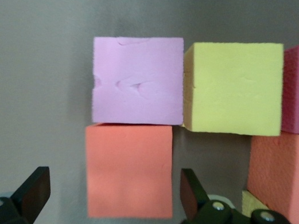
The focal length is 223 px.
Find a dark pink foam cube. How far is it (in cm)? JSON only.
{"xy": [298, 89], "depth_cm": 14.5}
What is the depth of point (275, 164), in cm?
16.4
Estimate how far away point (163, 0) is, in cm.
21.1
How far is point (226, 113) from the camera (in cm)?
14.8
